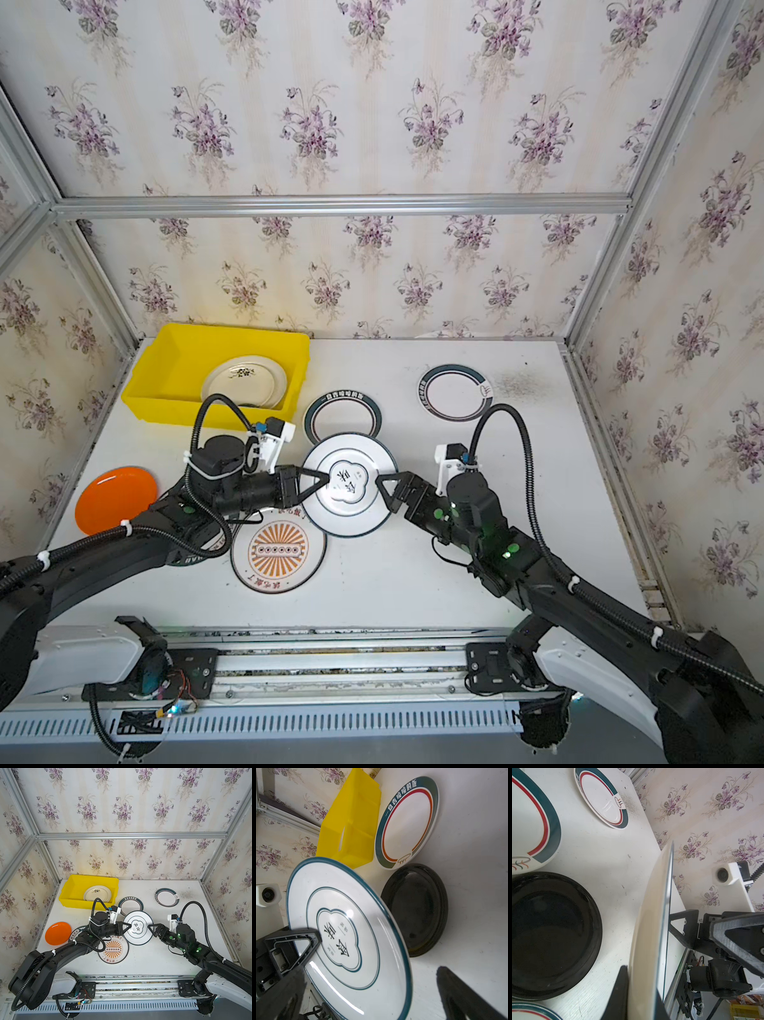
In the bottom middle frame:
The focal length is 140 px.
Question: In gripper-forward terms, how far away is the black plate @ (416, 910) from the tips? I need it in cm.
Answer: 14.3 centimetres.

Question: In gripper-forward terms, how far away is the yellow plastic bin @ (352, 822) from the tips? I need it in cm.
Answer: 33.4 centimetres.

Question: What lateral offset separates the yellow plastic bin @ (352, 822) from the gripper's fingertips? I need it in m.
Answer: Left 0.038 metres.

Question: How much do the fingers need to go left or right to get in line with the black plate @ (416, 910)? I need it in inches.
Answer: Right 3.3 inches.

